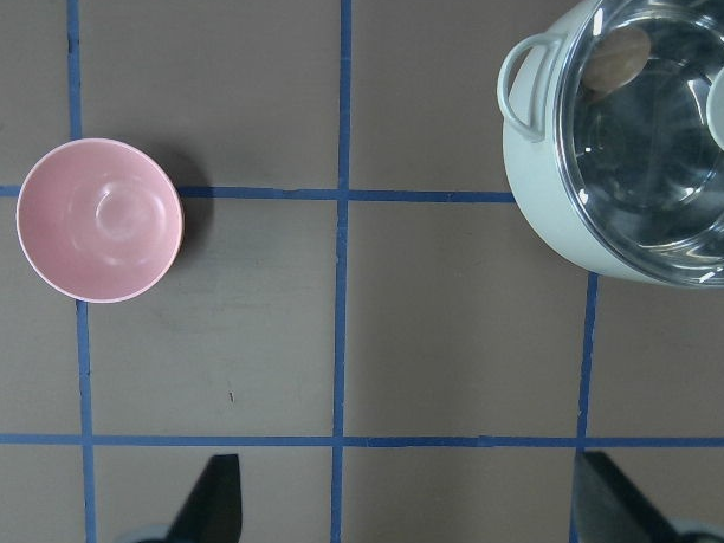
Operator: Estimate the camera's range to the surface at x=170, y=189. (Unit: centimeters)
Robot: 46
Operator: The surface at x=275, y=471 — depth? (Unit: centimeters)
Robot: 54
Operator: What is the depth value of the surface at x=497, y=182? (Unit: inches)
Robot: 20
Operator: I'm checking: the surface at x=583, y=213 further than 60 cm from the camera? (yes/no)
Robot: no
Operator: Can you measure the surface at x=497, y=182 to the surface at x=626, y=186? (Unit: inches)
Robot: 4
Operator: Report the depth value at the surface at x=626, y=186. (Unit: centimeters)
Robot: 48
